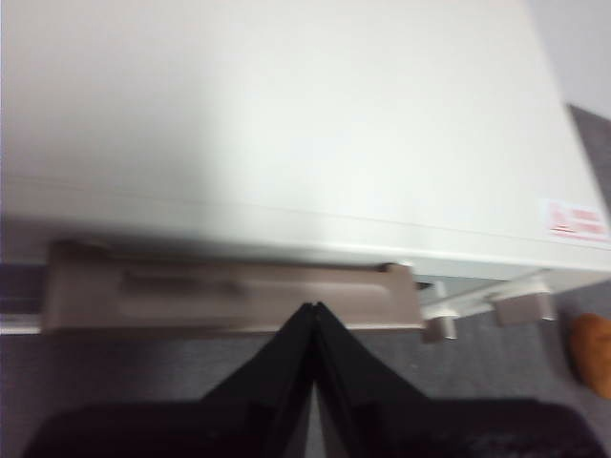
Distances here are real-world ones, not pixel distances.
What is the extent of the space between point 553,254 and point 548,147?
0.237 ft

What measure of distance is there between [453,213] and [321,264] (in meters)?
0.068

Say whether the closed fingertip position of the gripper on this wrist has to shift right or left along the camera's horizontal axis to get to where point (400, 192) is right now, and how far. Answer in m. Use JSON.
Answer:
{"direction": "right", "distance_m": 0.037}

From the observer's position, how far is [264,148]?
163mm

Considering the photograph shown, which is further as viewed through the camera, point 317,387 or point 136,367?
point 136,367

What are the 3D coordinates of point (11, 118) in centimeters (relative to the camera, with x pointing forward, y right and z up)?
(12.6, -8.7, 3.2)

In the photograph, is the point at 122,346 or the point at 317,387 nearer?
the point at 317,387

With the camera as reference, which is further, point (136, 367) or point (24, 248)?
point (136, 367)

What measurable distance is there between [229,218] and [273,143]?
38mm

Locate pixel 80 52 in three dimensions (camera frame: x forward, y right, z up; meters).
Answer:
(0.144, -0.077, 0.059)

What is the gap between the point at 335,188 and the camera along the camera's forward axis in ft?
0.560

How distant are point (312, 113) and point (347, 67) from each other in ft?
0.123

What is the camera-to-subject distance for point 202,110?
15.7 centimetres

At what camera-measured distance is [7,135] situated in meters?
0.124

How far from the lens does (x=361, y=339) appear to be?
0.390 m

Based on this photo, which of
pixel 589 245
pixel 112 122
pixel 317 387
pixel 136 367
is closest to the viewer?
pixel 317 387

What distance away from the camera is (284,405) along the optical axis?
0.264 ft

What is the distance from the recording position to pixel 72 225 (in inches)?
4.92

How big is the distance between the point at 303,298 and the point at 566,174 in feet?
0.605

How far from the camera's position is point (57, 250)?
0.128m

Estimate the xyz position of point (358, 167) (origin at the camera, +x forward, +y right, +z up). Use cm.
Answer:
(18.1, 1.9, 2.6)

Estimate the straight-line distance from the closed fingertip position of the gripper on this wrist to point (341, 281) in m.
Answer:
0.047

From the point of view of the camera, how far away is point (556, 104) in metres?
0.275

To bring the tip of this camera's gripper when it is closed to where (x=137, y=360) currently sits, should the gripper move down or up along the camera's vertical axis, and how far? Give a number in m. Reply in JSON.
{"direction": "down", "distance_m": 0.062}

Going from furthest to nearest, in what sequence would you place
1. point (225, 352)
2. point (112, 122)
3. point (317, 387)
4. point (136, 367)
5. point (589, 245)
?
point (225, 352)
point (136, 367)
point (589, 245)
point (112, 122)
point (317, 387)

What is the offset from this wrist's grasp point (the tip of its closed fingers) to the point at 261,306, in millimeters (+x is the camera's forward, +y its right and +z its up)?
(25, -19, 3)

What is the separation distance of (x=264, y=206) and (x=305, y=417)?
0.240 ft
